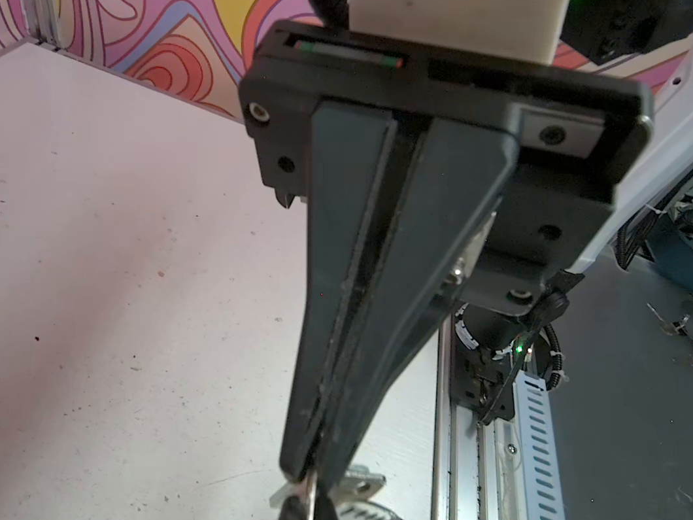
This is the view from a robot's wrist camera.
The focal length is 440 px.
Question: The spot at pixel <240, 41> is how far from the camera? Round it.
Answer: 27 in

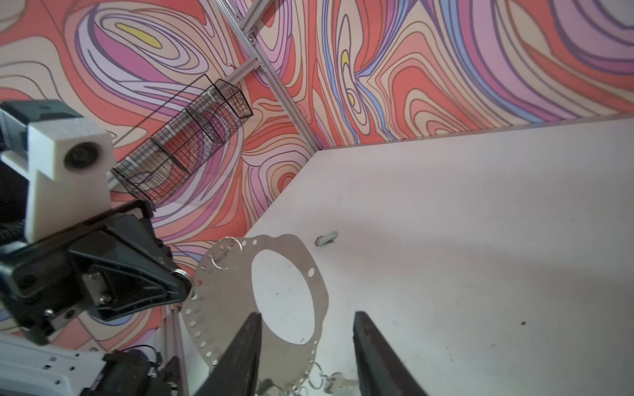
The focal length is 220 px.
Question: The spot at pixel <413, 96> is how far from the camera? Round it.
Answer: 21 in

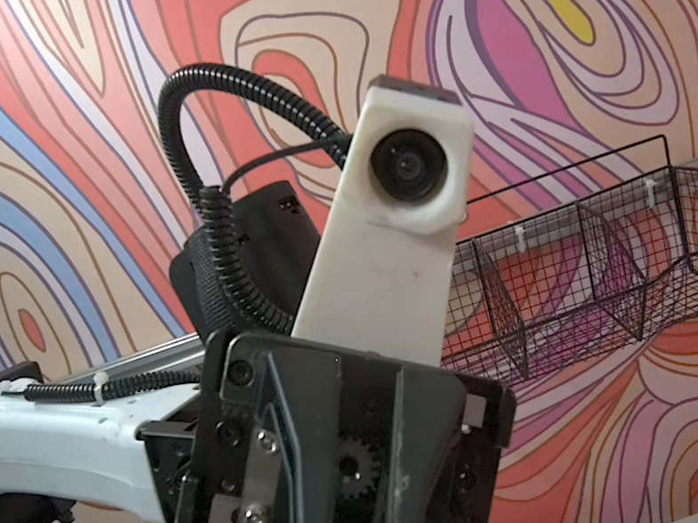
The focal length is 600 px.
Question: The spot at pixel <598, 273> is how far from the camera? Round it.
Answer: 27 in

